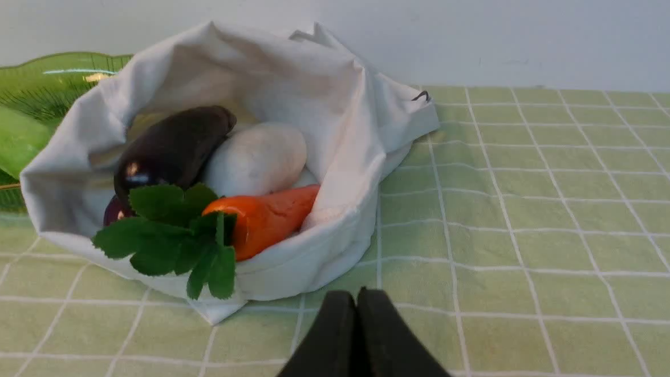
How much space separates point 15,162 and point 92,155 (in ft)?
0.287

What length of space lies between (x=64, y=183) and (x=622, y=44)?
0.538m

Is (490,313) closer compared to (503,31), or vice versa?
(490,313)

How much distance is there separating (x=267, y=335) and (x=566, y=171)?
29.9cm

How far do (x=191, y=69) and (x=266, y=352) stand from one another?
192 mm

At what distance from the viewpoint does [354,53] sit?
0.566 meters

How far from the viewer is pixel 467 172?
449 mm

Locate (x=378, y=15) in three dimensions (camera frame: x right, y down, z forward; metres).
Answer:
(0.045, -0.179, 0.538)

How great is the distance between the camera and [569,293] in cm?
33.3

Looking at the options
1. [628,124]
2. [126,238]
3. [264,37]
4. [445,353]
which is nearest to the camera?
[126,238]

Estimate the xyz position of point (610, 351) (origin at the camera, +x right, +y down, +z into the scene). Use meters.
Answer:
(0.158, 0.093, 0.296)

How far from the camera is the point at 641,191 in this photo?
42.5cm

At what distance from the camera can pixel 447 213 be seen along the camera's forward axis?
401mm

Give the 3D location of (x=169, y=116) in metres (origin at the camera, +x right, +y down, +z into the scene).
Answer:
(-0.114, -0.050, 0.357)

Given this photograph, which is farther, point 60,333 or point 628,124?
point 628,124

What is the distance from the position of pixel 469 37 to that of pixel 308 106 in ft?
0.777

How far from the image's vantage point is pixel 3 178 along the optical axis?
1.358 feet

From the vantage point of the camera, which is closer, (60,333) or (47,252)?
(60,333)

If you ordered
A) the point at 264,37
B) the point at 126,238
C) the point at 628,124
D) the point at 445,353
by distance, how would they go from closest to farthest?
the point at 126,238 < the point at 445,353 < the point at 264,37 < the point at 628,124

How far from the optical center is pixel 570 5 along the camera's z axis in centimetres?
52.1

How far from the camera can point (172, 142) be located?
322 millimetres

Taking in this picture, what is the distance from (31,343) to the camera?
30.4 cm

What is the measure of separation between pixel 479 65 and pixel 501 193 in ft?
0.661
